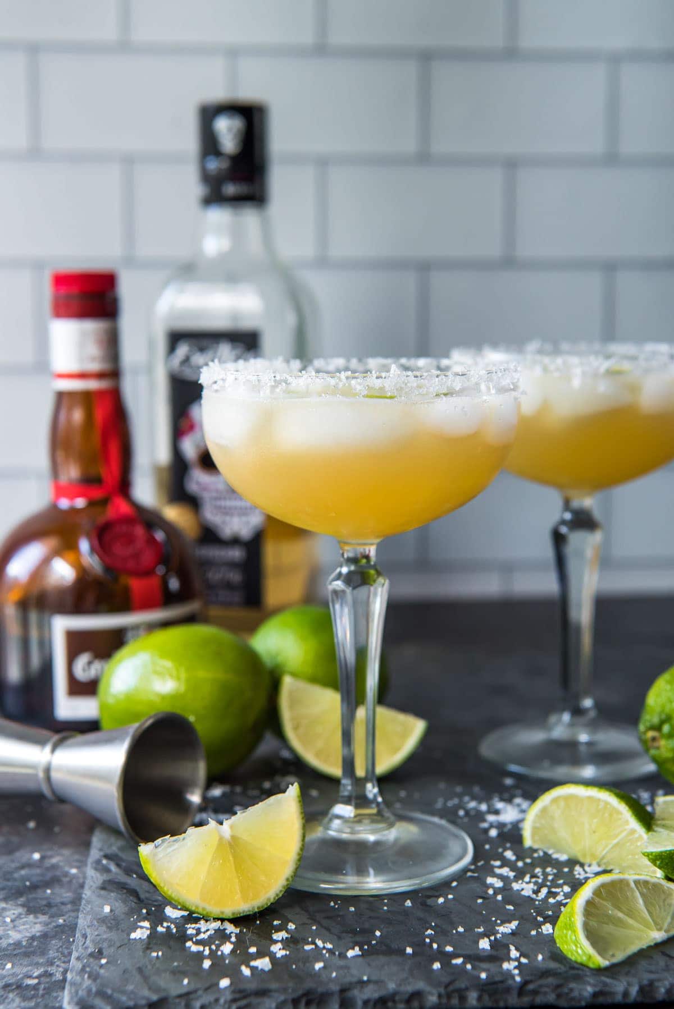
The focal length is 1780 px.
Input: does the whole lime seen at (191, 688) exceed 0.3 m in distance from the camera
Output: yes
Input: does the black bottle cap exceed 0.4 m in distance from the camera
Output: yes
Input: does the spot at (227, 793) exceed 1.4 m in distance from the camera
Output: no
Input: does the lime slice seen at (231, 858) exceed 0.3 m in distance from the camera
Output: yes
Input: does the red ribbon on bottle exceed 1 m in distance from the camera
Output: no
